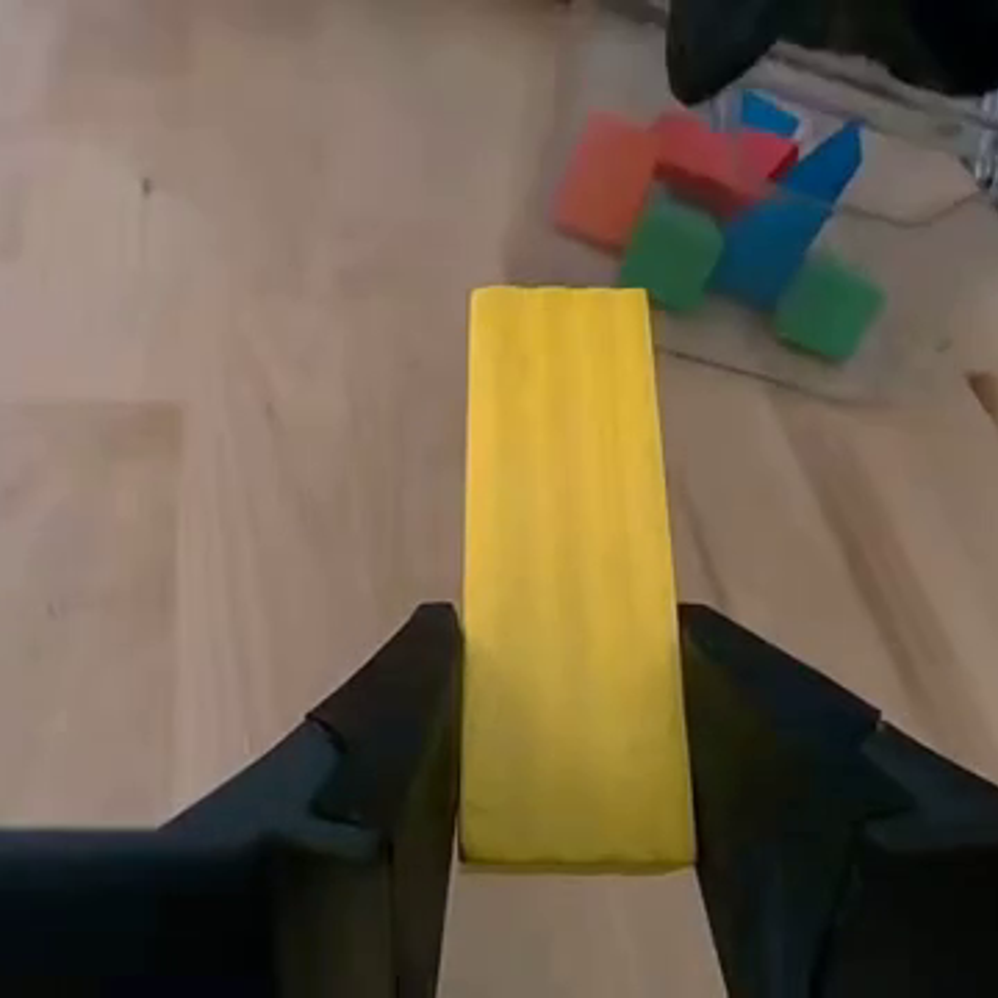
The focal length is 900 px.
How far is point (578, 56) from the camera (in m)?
0.42
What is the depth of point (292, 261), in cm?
28.4
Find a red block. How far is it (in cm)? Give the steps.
Position in the image: (605, 189)
Endpoints: (584, 240), (630, 124)
Size in pixels = sqrt((630 - 584)^2 + (240 - 124)^2) = 125 px
Real size: about 4.5 cm
Depth = focal length * real size / size in pixels = 900 * 4.5 / 125 = 32.4 cm
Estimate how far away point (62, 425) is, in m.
0.23
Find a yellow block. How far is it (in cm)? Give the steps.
Position in the image: (572, 749)
Endpoints: (464, 579), (672, 579)
Size in pixels = 672 - 464 = 208 px
Real size: about 2.3 cm
Depth = focal length * real size / size in pixels = 900 * 2.3 / 208 = 10.0 cm
